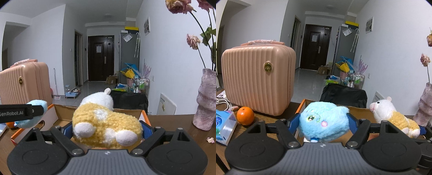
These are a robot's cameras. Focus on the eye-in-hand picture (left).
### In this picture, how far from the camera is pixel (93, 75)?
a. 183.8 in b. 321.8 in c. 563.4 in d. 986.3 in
a

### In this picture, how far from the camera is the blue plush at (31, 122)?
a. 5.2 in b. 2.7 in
a

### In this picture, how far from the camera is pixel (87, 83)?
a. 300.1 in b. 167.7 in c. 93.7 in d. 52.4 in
b

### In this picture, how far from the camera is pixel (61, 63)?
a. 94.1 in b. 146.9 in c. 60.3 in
a

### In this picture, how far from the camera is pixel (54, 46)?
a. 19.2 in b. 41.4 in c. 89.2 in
c

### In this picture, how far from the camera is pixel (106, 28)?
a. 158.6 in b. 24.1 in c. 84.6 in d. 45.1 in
a

